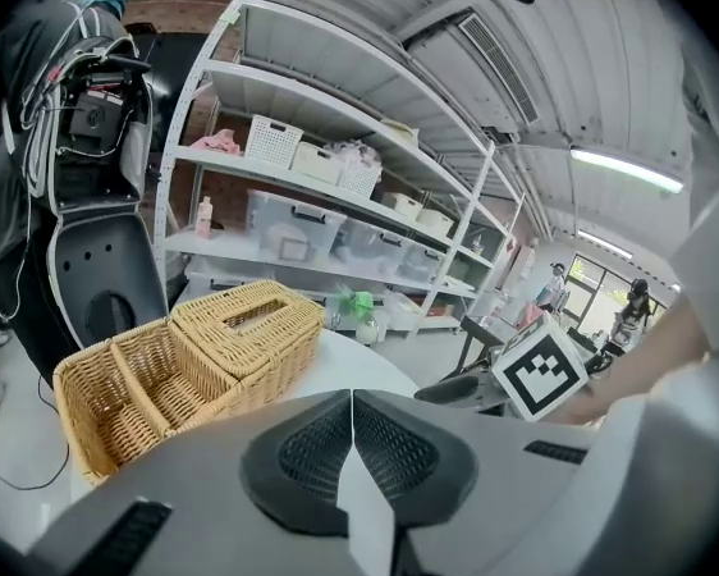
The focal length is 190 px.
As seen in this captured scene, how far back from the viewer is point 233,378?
0.137m

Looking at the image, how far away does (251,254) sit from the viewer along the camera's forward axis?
88.0cm

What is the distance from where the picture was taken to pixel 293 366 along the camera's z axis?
23.0 centimetres

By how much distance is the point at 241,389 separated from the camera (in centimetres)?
13.1

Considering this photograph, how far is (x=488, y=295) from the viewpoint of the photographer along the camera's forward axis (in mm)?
2457

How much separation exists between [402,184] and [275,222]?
1425 mm

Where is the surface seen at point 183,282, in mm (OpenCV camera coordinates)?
(-1294, -62, 1125)

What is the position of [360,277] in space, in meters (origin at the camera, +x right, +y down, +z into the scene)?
(0.004, -0.071, 1.246)

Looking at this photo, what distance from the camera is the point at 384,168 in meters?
1.565

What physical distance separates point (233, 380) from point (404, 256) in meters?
1.314

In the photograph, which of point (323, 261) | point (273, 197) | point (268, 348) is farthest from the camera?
point (323, 261)

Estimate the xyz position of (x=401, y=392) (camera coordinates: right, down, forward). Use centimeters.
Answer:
(7.6, 18.8, 31.7)

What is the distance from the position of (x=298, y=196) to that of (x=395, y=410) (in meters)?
1.595

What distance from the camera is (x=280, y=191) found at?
1.312 m

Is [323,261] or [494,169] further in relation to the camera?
[494,169]

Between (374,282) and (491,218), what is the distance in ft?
4.480

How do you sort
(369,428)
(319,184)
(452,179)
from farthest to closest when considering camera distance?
(452,179) → (319,184) → (369,428)

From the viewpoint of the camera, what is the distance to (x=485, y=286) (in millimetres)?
2192

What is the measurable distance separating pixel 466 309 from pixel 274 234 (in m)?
2.364

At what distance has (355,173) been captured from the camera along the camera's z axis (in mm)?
1000

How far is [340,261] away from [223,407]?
1.188 meters

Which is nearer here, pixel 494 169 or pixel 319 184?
pixel 319 184

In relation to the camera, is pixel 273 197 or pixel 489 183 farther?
pixel 489 183
